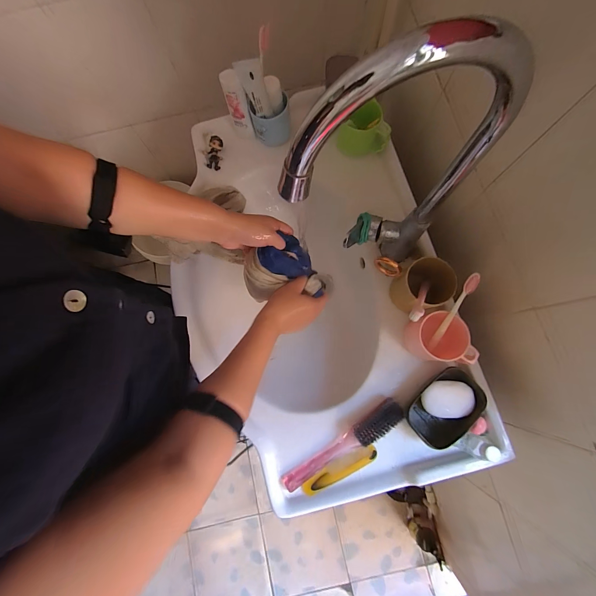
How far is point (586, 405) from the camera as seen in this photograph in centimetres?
40.6

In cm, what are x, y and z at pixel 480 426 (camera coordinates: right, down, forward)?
(30.0, 21.2, 46.4)

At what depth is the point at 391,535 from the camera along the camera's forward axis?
3.649 ft

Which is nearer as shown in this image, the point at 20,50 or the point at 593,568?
the point at 593,568

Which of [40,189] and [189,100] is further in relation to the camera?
[189,100]

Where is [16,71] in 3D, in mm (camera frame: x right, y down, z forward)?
(-648, -523, 650)

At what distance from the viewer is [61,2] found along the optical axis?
56.1 cm

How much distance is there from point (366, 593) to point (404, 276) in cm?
131.5

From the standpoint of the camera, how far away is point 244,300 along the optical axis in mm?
615

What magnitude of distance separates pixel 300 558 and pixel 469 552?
623mm

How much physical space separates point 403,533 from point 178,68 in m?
1.733

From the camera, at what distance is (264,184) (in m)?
0.617

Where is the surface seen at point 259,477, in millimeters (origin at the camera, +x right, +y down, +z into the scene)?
(-163, 758, 1190)

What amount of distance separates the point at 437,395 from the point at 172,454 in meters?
0.408

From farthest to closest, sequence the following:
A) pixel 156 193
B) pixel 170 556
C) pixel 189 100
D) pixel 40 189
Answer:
pixel 170 556
pixel 189 100
pixel 156 193
pixel 40 189

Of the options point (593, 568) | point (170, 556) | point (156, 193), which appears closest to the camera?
point (156, 193)

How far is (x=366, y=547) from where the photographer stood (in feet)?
3.657

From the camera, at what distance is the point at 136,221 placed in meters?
0.358

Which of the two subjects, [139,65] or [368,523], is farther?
[368,523]

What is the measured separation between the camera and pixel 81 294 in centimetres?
19.9

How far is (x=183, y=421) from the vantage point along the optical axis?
0.312m

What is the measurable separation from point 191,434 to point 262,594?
131.1 centimetres

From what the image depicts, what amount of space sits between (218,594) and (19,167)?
1.550 m
